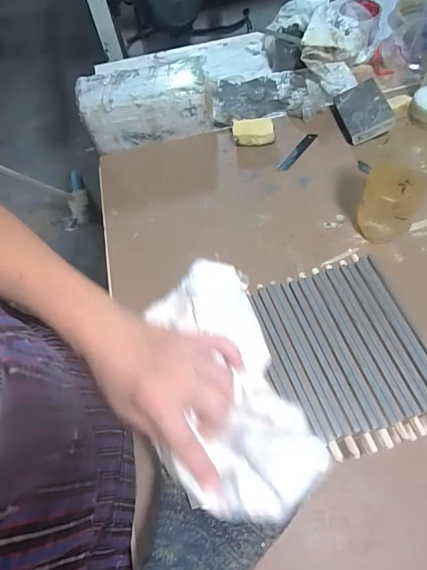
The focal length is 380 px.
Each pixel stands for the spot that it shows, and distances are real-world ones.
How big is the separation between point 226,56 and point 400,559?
34.39 inches

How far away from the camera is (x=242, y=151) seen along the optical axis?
64.9 centimetres

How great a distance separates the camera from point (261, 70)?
761 millimetres

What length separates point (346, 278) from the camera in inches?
15.11

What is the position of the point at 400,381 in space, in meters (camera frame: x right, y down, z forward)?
(0.166, 0.086, 0.336)

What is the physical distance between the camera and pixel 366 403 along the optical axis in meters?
0.33

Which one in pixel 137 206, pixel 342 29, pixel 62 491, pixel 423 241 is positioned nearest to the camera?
pixel 62 491

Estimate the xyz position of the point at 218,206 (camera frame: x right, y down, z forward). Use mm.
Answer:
(8, -121, 583)

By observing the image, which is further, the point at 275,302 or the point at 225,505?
the point at 275,302

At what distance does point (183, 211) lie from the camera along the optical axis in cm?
58.3

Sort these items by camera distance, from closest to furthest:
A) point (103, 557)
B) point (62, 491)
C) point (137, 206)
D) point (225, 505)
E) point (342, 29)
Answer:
point (62, 491) < point (225, 505) < point (103, 557) < point (137, 206) < point (342, 29)

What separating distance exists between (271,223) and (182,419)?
34.7 cm

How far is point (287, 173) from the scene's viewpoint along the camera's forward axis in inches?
24.02

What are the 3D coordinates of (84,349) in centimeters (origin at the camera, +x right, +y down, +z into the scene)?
(-10.7, 5.3, 31.5)

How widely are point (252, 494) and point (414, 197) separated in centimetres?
36.0

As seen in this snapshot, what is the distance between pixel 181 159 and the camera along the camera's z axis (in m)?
0.64

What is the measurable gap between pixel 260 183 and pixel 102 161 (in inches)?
11.30

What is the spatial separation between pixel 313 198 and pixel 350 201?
2.13 inches

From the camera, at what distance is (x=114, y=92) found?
24.26 inches

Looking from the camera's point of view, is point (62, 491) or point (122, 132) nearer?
point (62, 491)

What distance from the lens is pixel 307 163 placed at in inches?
24.15

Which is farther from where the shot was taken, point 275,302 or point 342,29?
point 342,29

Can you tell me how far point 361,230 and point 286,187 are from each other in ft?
0.43
